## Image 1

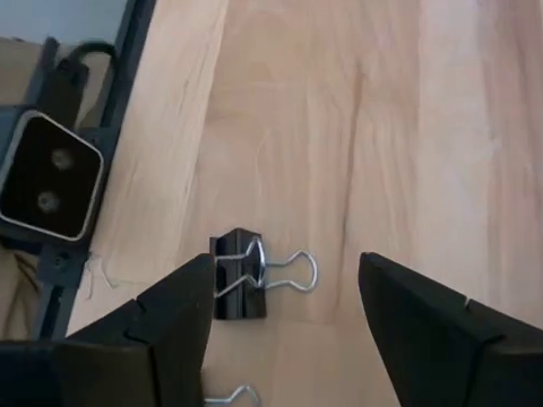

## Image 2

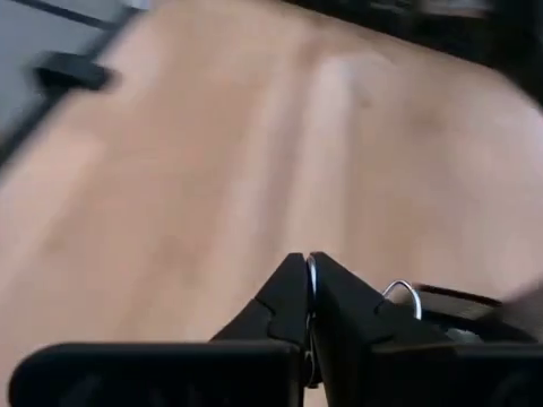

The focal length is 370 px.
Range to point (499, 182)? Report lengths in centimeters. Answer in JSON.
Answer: {"estimate_cm": 32.9}
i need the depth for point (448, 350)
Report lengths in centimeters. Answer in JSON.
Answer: {"estimate_cm": 3.4}
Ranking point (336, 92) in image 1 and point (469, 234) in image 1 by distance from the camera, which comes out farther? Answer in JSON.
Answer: {"estimate": "point (336, 92) in image 1"}
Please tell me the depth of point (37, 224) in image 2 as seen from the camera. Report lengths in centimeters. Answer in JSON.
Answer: {"estimate_cm": 20.9}
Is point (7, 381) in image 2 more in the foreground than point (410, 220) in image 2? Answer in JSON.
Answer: {"estimate": true}
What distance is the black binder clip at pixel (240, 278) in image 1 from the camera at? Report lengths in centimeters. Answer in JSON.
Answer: {"estimate_cm": 13.7}
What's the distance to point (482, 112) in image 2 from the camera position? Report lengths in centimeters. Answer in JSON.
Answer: {"estimate_cm": 38.9}
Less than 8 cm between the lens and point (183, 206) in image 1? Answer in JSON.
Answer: {"estimate": false}
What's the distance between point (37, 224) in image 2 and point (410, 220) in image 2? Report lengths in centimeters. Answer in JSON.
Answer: {"estimate_cm": 25.1}
